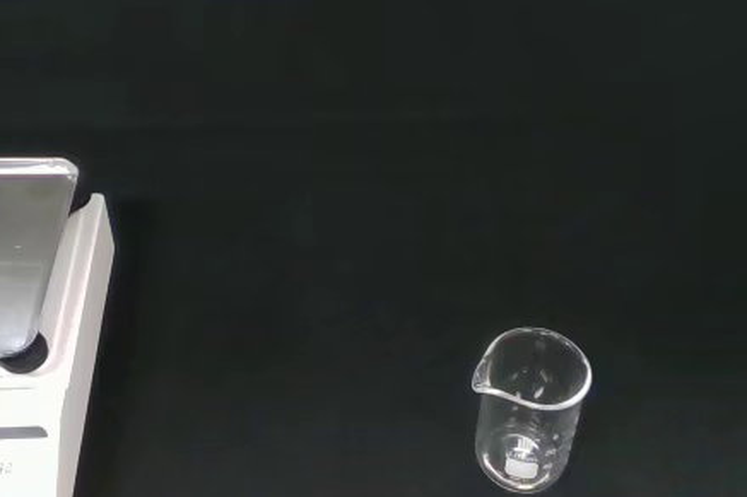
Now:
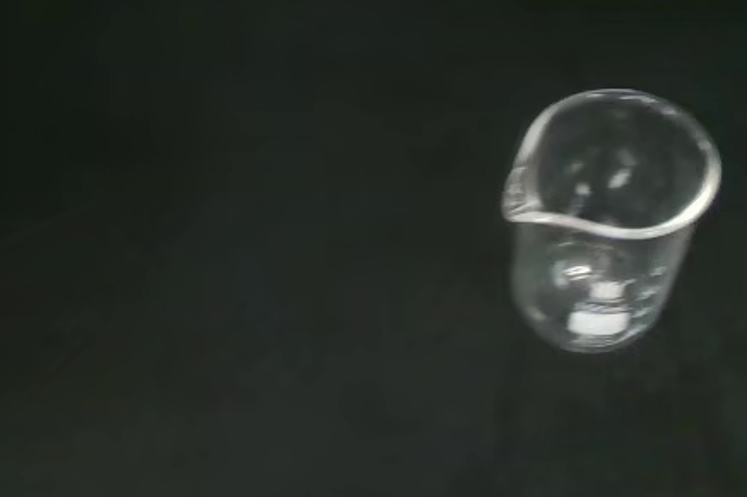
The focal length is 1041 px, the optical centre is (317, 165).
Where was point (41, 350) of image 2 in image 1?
[179, 436]
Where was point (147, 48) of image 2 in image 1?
[264, 264]
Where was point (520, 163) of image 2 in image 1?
[482, 359]
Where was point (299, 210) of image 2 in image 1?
[348, 378]
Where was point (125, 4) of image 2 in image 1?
[253, 234]
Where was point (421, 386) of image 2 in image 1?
[409, 494]
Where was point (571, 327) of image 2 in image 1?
[506, 470]
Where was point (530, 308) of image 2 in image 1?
[484, 457]
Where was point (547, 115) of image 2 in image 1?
[499, 337]
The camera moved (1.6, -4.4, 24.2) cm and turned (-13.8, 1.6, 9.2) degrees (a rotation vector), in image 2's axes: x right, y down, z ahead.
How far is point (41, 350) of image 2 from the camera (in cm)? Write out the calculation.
Match in image 1: (179, 436)
Lens distortion: small
Corrected for the turn = (179, 436) rotated by (13.8, -1.6, -9.2) degrees = (179, 201)
Shift in y = 201 - 350 = -149 px
Pixels from centre = 201 - 165 = 36 px
Depth = (focal length * move down - pixels from centre * move ahead) / shift = (1041 * (-4.4) - 36 * 24.2) / (-149) = (-4580.4 - 871.2) / (-149) = -5451.6 / (-149) = 36.6 cm
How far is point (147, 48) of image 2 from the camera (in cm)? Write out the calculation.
Match in image 1: (264, 264)
Lens distortion: small
Corrected for the turn = (264, 264) rotated by (13.8, -1.6, -9.2) degrees = (231, 23)
Shift in x = 231 - 147 = 84 px
Pixels from centre = 231 - 317 = -86 px
Depth = (focal length * move right - pixels from centre * move ahead) / shift = (1041 * 1.6 - (-86) * 24.2) / 84 = (1665.6 - (-2081.2)) / 84 = 3746.8 / 84 = 44.6 cm
